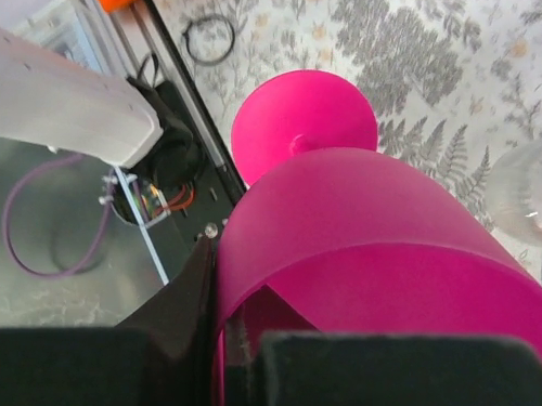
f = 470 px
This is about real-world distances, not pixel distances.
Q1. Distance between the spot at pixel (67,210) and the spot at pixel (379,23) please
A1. 17.1 inches or so.

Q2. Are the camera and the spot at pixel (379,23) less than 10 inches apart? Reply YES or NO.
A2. NO

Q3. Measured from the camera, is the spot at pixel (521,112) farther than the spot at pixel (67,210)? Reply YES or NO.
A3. NO

